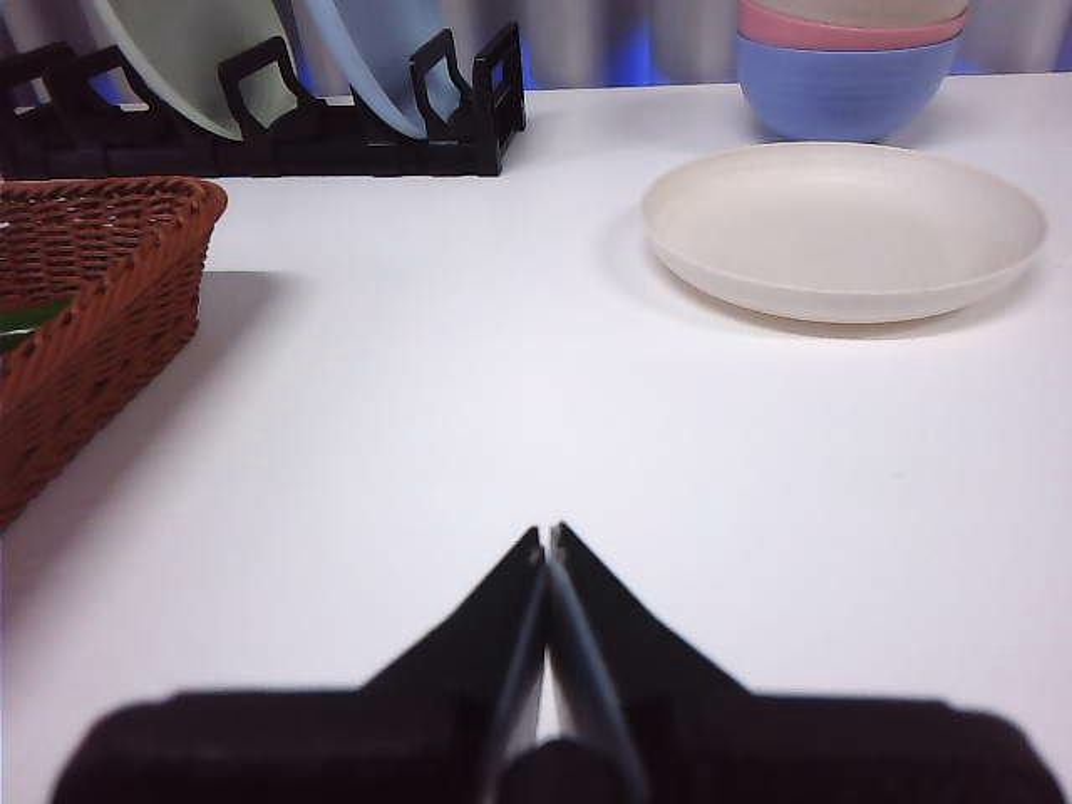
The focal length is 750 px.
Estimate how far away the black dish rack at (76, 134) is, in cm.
59.3
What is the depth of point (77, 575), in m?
0.26
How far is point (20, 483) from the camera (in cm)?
27.7
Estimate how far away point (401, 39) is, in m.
0.59
